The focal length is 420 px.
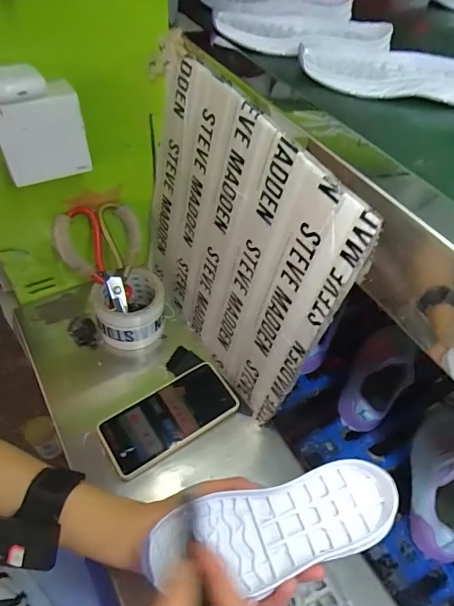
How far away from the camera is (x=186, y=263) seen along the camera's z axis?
59.8cm

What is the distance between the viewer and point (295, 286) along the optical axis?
407mm

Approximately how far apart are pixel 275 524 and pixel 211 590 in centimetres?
10.6

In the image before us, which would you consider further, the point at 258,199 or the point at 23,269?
the point at 23,269

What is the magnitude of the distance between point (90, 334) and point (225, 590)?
42.6 cm

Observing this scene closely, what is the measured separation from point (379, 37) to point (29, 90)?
39.5 cm

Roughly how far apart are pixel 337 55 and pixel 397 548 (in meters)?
0.577

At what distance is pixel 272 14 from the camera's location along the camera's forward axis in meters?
0.546

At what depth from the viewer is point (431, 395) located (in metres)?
0.603

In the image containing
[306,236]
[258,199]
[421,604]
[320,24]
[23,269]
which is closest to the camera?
[306,236]

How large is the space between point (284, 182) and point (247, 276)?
12.4 centimetres

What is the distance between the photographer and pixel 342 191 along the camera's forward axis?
33.2cm

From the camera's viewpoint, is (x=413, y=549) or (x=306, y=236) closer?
(x=306, y=236)

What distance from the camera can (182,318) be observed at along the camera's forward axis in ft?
2.139

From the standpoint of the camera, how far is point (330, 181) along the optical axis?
1.120 feet

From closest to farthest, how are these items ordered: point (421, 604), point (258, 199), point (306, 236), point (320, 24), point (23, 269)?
1. point (306, 236)
2. point (258, 199)
3. point (421, 604)
4. point (320, 24)
5. point (23, 269)

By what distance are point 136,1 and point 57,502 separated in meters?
0.815

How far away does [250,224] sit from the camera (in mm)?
446

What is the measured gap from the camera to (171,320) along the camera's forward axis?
2.127ft

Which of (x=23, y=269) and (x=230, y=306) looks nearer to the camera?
(x=230, y=306)

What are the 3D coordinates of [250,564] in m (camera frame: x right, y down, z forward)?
(0.019, 0.211, 0.337)

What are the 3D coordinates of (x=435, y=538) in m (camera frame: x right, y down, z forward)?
(0.233, 0.263, 0.463)

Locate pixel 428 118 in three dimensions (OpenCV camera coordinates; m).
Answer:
(0.207, -0.188, 0.427)
